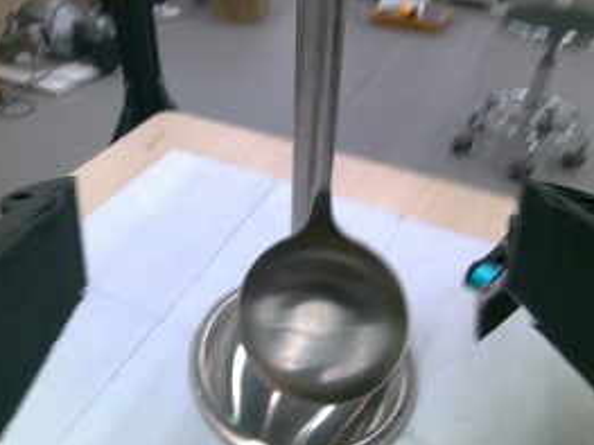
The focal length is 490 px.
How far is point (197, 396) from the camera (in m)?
0.303
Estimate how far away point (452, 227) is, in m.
0.453
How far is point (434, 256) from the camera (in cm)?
40.2
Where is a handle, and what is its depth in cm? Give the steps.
Position in the image: (310, 145)
Edges: (297, 68), (340, 69)
Size in pixels = √((340 - 297)² + (69 - 68)²) = 43 px
Physical size ≈ 1.8 cm
Distance from the camera = focal length × physical size / size in pixels = 490 × 1.8 / 43 = 20.5 cm
